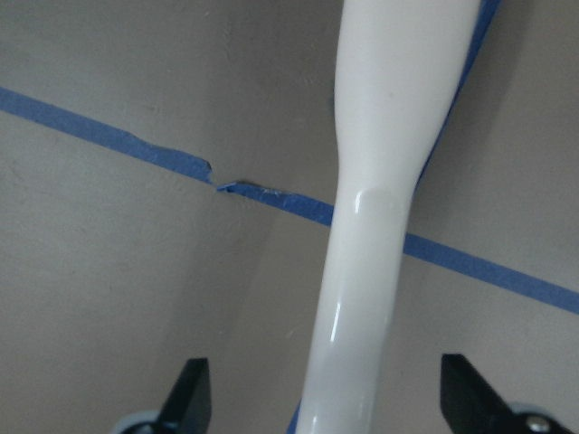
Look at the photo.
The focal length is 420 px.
[request] Gripper needs to go left or right to reach the white brush handle at 403,49?
[reply] right
[request] How far from the camera would you say the white brush handle at 403,49 is?
[reply] about 11.6 cm
